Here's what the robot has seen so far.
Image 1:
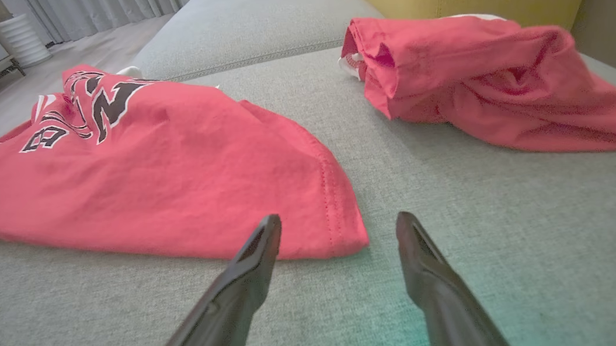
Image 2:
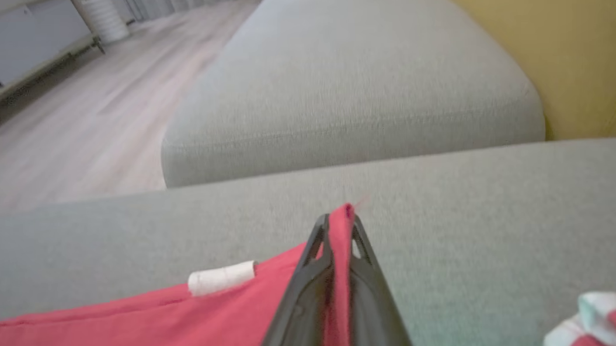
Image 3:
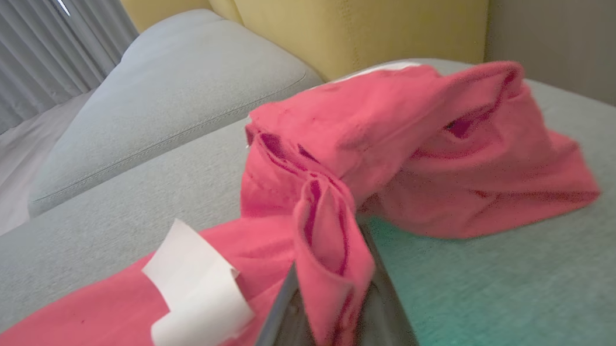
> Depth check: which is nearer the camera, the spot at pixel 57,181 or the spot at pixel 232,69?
The spot at pixel 57,181
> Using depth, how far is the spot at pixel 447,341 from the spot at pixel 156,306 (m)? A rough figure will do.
0.12 m
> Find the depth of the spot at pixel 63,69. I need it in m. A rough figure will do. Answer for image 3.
2.98 m
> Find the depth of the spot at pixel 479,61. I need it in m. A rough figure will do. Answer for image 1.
0.13 m
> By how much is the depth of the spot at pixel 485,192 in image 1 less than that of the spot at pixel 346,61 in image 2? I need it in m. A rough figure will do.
0.29 m
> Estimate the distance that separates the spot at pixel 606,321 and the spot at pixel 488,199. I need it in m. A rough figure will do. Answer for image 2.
0.11 m
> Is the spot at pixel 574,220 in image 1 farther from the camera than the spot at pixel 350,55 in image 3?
No
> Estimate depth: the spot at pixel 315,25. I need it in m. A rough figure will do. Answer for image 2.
0.58 m
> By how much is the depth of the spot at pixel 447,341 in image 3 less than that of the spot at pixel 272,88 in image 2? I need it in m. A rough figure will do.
0.33 m
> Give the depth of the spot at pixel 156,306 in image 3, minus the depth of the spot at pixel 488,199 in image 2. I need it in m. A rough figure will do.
-0.07 m
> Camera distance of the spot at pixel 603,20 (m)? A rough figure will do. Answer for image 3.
0.38 m
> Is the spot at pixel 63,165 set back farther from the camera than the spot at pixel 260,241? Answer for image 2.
Yes
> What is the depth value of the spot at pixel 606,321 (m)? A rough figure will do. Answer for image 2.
0.09 m
